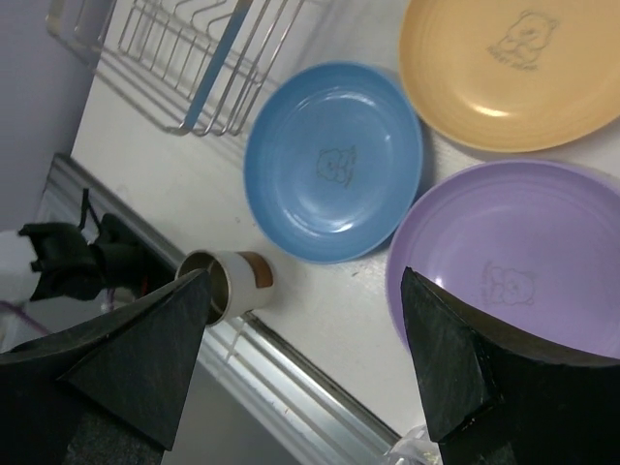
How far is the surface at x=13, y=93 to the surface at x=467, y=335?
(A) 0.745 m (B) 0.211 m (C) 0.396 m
A
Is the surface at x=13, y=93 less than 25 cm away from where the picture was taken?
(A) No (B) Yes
A
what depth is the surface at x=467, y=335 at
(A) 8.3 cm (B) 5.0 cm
A
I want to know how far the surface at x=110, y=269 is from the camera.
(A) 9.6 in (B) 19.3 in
B
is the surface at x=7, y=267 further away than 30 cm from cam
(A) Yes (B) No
A
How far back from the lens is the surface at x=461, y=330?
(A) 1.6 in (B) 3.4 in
B
